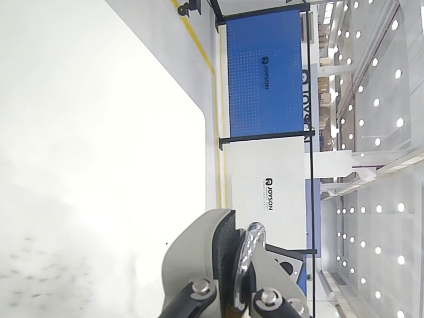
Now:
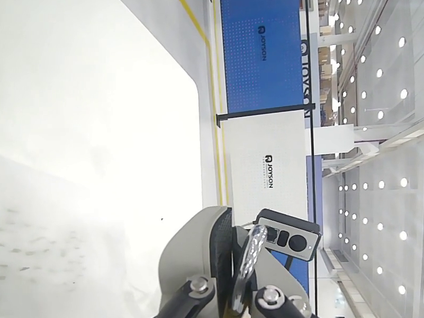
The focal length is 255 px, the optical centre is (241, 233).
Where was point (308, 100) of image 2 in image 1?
[308, 126]
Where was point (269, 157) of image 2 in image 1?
[269, 180]
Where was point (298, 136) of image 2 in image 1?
[298, 160]
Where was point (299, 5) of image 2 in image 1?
[301, 37]
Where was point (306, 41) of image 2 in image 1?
[306, 71]
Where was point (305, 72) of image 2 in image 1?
[305, 99]
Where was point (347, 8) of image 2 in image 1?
[346, 41]
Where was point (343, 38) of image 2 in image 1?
[342, 69]
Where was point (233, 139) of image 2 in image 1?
[234, 162]
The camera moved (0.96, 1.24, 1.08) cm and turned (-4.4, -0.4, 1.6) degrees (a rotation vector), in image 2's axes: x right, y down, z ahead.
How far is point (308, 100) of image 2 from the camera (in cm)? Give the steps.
Same point in image 1: (308, 126)
Lens distortion: small
With the camera's turn undone = (308, 126) rotated by (4.4, 0.4, -1.6) degrees = (309, 100)
Disparity in x = 309 - 308 = 1 px, too small to triangulate
Depth by eye ≈ 284.9 cm
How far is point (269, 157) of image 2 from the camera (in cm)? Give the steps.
Same point in image 1: (269, 180)
Lens distortion: small
With the camera's turn undone = (269, 180) rotated by (4.4, 0.4, -1.6) degrees = (270, 158)
Disparity in x = 270 - 269 = 1 px, too small to triangulate
Depth by eye ≈ 293.7 cm
